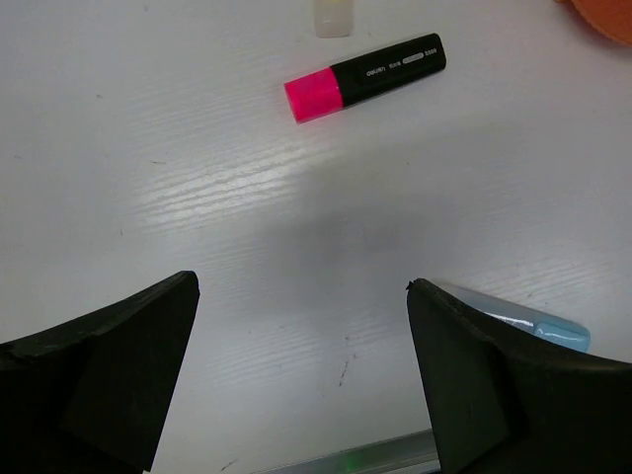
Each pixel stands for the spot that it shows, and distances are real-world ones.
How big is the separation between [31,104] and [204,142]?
0.12 meters

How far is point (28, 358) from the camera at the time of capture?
0.07 meters

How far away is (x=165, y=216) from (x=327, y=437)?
205 millimetres

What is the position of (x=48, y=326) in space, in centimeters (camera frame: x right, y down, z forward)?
(-19.5, 6.3, 28.0)

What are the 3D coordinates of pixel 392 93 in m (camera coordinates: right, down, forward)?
(0.051, -0.099, 0.260)

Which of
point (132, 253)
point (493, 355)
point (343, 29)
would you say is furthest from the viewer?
point (132, 253)

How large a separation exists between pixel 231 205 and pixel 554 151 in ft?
0.75

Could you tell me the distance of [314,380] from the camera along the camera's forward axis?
0.29 m

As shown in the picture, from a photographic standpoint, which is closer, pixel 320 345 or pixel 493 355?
pixel 493 355

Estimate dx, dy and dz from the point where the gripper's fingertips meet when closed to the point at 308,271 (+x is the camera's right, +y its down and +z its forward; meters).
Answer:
(0.001, 0.005, 0.128)

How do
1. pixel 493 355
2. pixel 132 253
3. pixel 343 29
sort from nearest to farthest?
pixel 493 355, pixel 343 29, pixel 132 253

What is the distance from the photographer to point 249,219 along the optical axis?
0.27m

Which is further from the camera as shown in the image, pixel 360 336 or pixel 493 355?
pixel 360 336

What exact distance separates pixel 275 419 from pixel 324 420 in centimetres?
3.8

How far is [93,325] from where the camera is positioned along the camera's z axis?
9.2 cm

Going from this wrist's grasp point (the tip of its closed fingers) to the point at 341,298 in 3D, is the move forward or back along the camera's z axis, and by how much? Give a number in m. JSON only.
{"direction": "forward", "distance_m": 0.131}

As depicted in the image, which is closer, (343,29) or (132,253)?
(343,29)

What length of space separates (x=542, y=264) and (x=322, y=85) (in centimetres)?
20.0

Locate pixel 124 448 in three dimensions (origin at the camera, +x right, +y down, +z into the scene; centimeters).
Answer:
(-4.8, 5.2, 9.6)

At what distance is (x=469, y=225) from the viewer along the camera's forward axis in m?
0.27

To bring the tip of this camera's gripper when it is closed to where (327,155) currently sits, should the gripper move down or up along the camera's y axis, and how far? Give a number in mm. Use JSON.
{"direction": "up", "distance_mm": 75}

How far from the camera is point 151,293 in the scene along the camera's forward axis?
11.9cm

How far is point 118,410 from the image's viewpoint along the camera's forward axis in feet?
0.30

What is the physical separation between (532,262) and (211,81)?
25.8 centimetres

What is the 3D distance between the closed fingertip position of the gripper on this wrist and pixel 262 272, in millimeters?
131

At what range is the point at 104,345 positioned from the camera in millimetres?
86

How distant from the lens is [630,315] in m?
0.29
